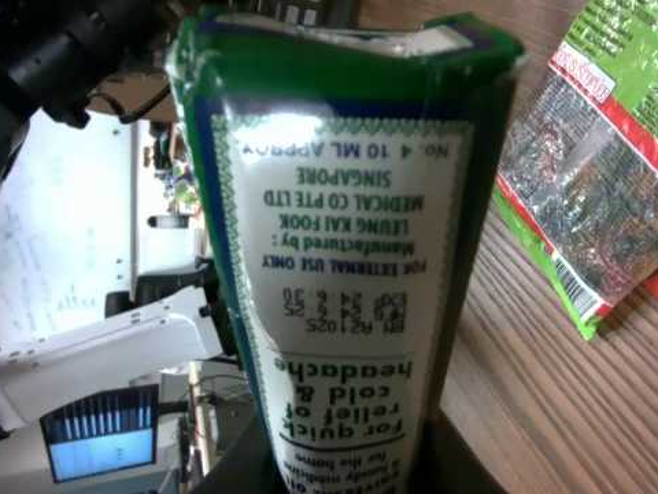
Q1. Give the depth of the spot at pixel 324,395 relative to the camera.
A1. Roughly 0.053 metres

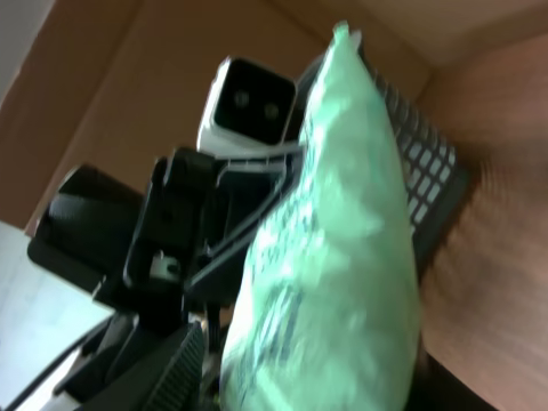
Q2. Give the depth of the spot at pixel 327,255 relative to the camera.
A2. Roughly 0.069 metres

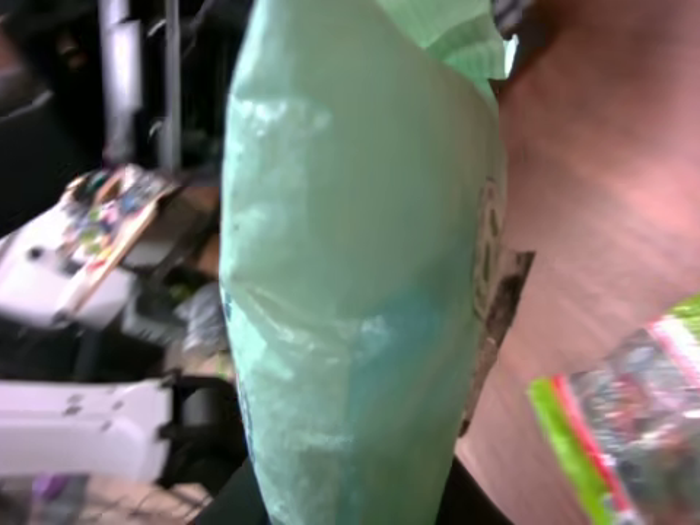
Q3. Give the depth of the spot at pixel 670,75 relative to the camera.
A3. Roughly 0.395 metres

